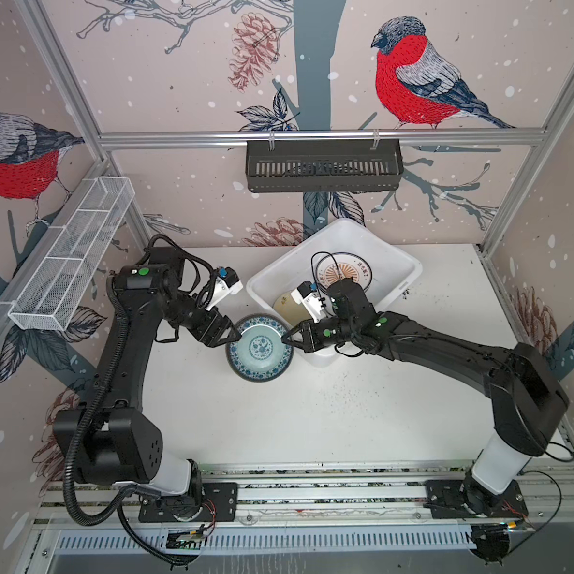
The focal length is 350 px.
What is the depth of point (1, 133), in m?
0.677
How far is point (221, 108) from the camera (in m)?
0.918
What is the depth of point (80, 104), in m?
0.857
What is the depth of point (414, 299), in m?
1.094
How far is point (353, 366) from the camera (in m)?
0.958
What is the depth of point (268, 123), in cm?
94.8
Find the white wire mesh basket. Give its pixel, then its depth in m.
(57, 286), 0.739 m
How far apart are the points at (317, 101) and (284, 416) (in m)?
0.805
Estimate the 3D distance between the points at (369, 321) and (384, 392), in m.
0.324
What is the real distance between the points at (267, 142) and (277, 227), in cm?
34.7
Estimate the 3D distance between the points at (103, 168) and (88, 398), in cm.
75.0
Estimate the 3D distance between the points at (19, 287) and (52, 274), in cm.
8.7
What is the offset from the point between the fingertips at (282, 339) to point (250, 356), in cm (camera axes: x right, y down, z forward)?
-7.1, 3.5, -1.1
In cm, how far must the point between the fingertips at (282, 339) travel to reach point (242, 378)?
12.2
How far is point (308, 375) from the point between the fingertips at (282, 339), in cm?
19.2
